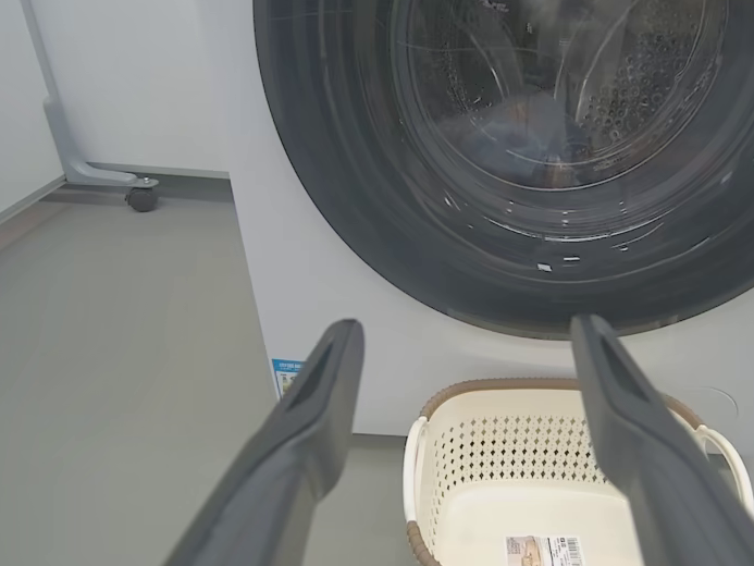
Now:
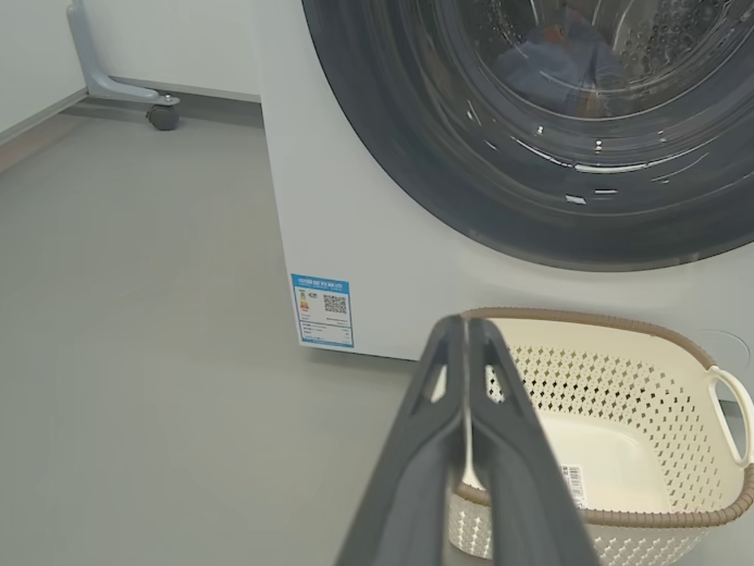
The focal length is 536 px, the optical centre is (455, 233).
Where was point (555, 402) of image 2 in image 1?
[547, 469]
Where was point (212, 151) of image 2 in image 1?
[191, 231]
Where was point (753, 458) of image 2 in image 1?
[750, 512]
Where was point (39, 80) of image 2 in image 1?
[16, 170]
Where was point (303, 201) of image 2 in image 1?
[280, 286]
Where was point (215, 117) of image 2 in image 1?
[195, 195]
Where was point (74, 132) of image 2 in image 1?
[52, 220]
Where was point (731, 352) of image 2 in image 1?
[719, 408]
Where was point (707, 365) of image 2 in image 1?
[695, 424]
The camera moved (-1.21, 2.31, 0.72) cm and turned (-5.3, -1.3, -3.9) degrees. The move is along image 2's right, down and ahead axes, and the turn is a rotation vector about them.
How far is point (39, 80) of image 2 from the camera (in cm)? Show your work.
In image 1: (16, 170)
Lens distortion: too large to triangulate
Depth by eye: about 94.5 cm
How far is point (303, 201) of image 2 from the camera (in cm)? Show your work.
In image 1: (280, 286)
Lens distortion: small
Corrected for the turn = (280, 286) rotated by (5.3, 1.3, 3.9) degrees = (293, 225)
Parallax in y = 225 - 201 = 24 px
Pixels from centre = 225 - 233 = -8 px
Depth = (focal length * move down - pixels from centre * move ahead) / parallax = (536 * 2.31 - (-8) * 0.72) / 24 = (1238.16 - (-5.76)) / 24 = 1243.92 / 24 = 51.8 cm
